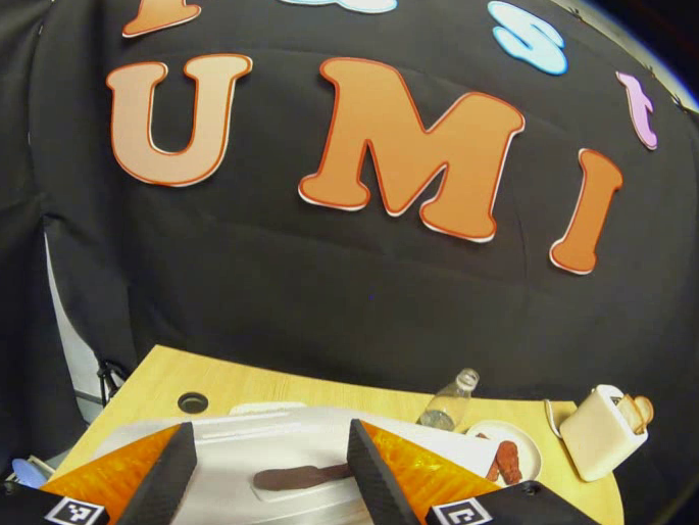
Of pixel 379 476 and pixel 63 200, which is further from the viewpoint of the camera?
pixel 63 200

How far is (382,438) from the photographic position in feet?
0.414

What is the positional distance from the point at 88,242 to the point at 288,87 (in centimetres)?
59.9

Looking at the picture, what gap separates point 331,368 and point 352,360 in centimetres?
5.4

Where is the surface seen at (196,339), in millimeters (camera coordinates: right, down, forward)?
(-339, 196, 652)

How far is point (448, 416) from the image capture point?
1.298 ft

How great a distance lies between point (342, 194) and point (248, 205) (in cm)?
16.2

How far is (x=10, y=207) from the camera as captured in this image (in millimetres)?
401

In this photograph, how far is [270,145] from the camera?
49.7 cm

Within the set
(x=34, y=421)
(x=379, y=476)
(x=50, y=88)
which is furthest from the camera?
(x=34, y=421)

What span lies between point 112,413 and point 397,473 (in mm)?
558

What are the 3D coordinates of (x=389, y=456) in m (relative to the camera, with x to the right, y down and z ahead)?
(0.022, 0.087, 0.111)

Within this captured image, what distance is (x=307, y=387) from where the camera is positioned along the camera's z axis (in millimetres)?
598

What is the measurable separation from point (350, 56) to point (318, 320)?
548 millimetres

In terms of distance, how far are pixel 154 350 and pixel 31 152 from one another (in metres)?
0.630

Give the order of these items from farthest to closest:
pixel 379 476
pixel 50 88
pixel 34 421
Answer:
pixel 34 421, pixel 50 88, pixel 379 476

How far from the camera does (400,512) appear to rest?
0.237ft

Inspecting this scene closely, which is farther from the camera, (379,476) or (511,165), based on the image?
(511,165)

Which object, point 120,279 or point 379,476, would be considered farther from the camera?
point 120,279

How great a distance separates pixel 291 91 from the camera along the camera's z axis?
46.4 centimetres

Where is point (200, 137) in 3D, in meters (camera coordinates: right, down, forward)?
(-0.241, -0.255, 0.486)

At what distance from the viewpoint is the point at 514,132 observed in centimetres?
48.5

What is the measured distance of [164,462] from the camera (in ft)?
0.282
